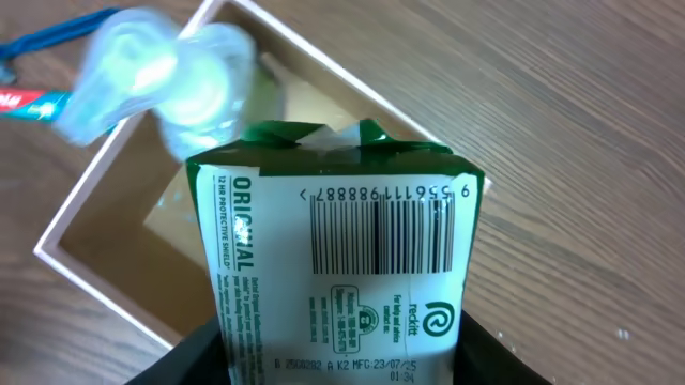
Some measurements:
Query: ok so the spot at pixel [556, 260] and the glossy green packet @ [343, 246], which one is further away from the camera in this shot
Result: The spot at pixel [556, 260], I'd say.
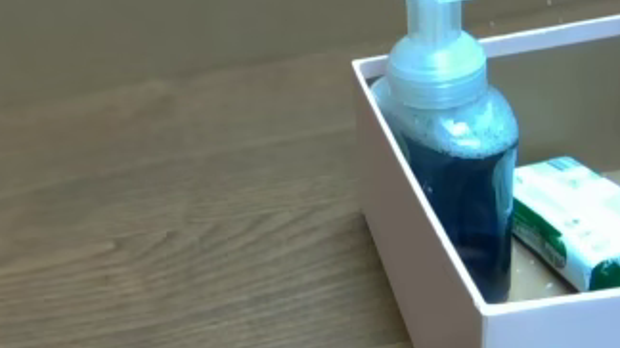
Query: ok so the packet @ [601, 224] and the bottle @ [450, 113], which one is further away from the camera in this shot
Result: The packet, I'd say.
